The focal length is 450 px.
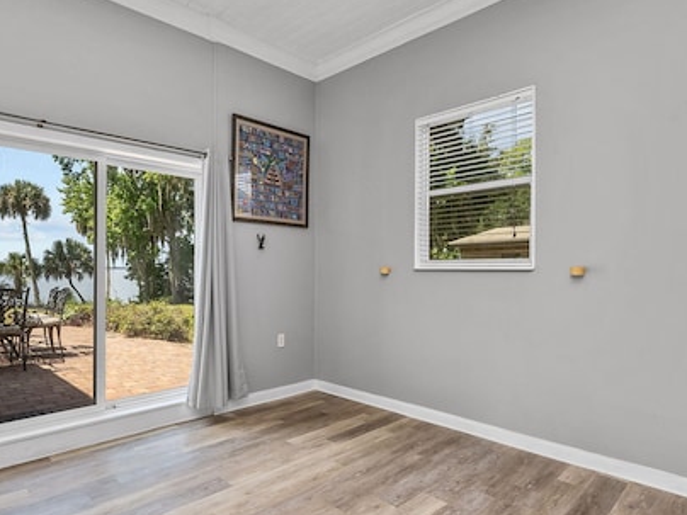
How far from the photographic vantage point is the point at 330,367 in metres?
4.08

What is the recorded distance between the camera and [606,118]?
2700mm

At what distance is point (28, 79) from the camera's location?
8.15ft

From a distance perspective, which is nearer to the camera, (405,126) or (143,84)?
(143,84)

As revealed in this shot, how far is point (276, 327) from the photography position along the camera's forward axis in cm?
387

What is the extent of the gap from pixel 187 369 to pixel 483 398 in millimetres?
2198

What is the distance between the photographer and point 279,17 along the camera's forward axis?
3411 mm

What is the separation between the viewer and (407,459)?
8.87 ft

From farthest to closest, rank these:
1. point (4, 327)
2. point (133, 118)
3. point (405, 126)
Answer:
point (405, 126), point (133, 118), point (4, 327)

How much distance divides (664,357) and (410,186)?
1900 millimetres

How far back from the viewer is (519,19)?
3.04 metres

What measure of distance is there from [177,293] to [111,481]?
1475 mm

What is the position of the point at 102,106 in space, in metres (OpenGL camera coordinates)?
(-1.59, 0.99, -2.82)

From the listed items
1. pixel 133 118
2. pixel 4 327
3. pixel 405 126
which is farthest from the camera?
pixel 405 126

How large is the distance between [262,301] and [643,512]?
2.73 meters

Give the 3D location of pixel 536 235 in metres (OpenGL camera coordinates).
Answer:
(1.17, 0.13, -2.92)

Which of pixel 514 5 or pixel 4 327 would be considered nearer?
pixel 4 327

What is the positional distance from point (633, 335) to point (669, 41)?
1.53 metres

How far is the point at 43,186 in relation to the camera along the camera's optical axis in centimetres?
263

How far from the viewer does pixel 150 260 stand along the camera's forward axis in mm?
3211

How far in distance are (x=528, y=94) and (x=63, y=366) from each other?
3.47 meters

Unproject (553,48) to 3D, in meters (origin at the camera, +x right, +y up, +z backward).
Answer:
(1.24, 1.25, -2.90)

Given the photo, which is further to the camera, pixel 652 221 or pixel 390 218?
pixel 390 218
